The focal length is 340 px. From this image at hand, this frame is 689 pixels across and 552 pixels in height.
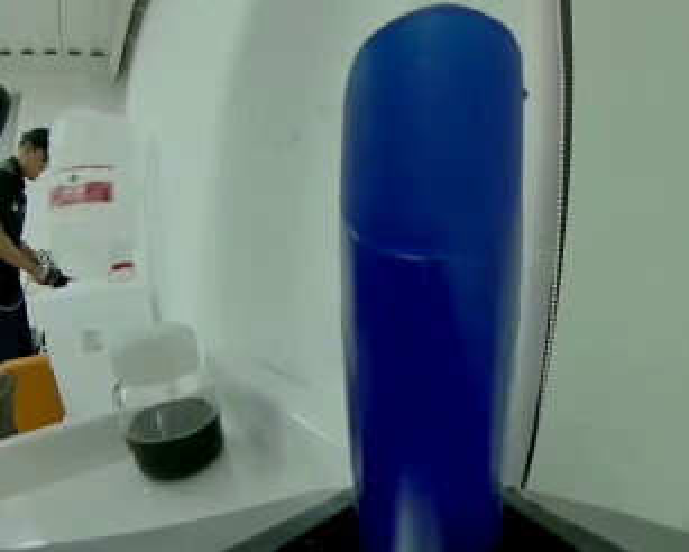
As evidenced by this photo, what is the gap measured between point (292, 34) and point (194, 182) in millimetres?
325

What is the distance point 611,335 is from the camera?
0.663 ft

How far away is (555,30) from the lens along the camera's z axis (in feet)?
0.745

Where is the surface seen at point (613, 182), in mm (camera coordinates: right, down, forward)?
(195, -77, 200)

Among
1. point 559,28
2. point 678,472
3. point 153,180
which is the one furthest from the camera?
point 153,180

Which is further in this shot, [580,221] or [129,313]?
[129,313]

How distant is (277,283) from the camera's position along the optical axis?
28.8cm

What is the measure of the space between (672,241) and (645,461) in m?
0.176

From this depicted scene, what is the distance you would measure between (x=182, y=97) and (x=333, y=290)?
620 millimetres

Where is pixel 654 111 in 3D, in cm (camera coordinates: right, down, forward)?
(21.3, -13.1, 17.2)

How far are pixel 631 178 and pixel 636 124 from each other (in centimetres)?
4.2

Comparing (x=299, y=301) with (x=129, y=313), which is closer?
(x=299, y=301)

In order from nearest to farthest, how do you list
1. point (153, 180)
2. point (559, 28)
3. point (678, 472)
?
point (678, 472)
point (559, 28)
point (153, 180)

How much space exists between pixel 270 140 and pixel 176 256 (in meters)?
0.460

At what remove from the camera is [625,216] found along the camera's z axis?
0.638 feet

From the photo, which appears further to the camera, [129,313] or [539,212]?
[129,313]

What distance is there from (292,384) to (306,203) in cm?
14.8

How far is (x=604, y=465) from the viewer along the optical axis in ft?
0.652

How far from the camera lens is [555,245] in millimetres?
242

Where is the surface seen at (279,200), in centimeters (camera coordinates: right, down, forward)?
(-5.2, -6.0, 27.7)

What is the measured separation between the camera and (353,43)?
19.4 cm

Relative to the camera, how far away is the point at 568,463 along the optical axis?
0.225 meters

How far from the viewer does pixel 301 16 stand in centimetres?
25.0
